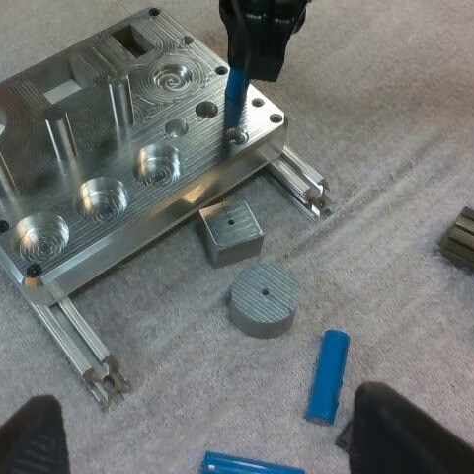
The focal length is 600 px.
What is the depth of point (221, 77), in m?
0.502
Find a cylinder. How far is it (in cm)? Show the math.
Position in the image: (333, 357)
Opposite edges: (319, 424), (339, 331)
Apparent span = √((339 - 319)² + (424 - 331)²) = 95 px
Physical span ≈ 6.7 cm
Distance = focal length × physical span / apparent span = 600 × 6.7 / 95 = 42.3 cm
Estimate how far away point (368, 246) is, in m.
0.482
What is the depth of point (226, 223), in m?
0.461
